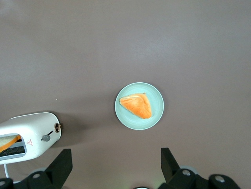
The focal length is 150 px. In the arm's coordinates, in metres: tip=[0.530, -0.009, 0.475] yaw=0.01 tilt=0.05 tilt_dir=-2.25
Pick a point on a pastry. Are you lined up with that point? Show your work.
Pastry: pixel (137, 106)
Spot straight below the gripper: (129, 88)
Gap right in the picture ~ 0.033 m
Gap up in the picture ~ -0.064 m
Picture right, in the arm's axes = (cos(yaw), sin(yaw)) = (cos(0.01), sin(0.01)) = (1.000, 0.010)
Picture up, in the arm's axes = (-sin(yaw), cos(yaw)) = (-0.010, 1.000)
Move = gap right * picture right + gap up * picture up = 0.033 * (1.000, 0.010) + (-0.064) * (-0.010, 1.000) = (0.034, -0.064) m
New position = tip + move = (0.530, -0.009) + (0.034, -0.064) = (0.564, -0.073) m
Distance to move = sqrt(0.034**2 + (-0.064)**2) = 0.072 m
Lined up (within 0.02 m)? 0.072 >= 0.02, so no
